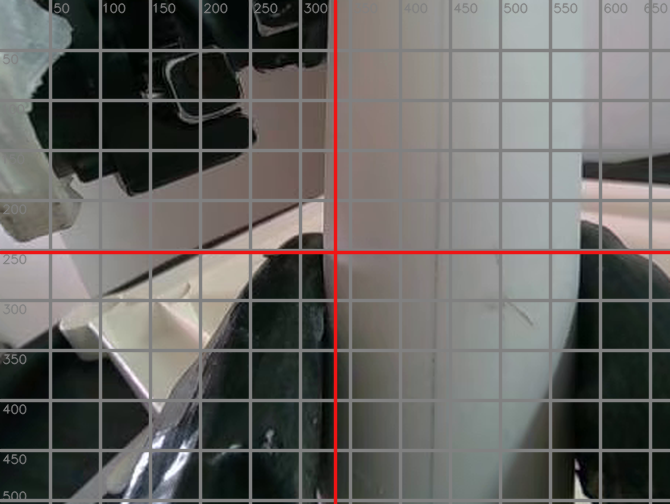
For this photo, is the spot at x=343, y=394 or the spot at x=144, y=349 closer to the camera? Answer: spot at x=343, y=394
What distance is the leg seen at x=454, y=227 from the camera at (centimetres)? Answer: 6.8
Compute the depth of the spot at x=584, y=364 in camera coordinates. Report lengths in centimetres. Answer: 6.9
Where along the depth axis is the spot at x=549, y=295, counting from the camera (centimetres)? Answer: 7.0
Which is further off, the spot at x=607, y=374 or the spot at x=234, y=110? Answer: spot at x=234, y=110
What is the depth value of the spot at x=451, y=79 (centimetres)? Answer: 6.6
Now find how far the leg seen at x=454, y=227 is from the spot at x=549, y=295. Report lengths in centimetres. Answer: 1.4
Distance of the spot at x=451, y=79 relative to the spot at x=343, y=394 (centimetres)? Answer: 4.1
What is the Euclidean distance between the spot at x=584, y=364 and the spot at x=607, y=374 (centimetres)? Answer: 0.5
